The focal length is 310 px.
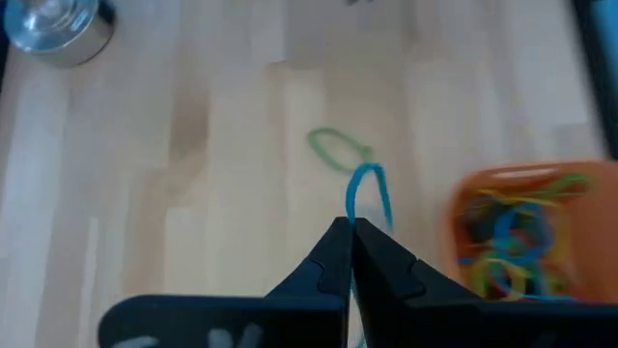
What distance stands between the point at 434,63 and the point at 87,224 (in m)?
0.44

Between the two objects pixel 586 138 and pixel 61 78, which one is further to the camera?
pixel 61 78

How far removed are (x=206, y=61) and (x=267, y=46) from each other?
7.9cm

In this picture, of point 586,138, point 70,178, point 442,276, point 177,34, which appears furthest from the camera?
point 177,34

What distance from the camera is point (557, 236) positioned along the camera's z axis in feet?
0.97

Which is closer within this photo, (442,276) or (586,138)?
(442,276)

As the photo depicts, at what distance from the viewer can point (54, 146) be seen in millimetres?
383

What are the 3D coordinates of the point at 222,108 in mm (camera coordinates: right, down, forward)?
(-106, -81, 370)

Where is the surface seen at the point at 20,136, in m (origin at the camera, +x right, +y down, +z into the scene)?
(-0.367, -0.051, 0.391)

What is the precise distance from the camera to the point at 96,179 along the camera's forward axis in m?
0.37

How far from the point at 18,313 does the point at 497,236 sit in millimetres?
504

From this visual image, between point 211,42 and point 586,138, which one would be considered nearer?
point 586,138

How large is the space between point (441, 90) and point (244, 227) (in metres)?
0.26

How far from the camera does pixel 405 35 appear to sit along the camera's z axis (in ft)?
1.20

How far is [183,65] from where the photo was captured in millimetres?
388

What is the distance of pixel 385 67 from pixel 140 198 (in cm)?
32.0

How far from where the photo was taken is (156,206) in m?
0.35

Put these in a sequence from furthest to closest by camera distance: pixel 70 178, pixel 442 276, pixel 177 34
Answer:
pixel 177 34, pixel 70 178, pixel 442 276

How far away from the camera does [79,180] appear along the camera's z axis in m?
0.37

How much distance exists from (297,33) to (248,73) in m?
0.08

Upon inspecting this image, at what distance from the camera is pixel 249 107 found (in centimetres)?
36.6

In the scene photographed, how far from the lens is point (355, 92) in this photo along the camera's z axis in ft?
1.17

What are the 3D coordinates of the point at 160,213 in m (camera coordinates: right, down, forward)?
(-0.170, 0.040, 0.350)
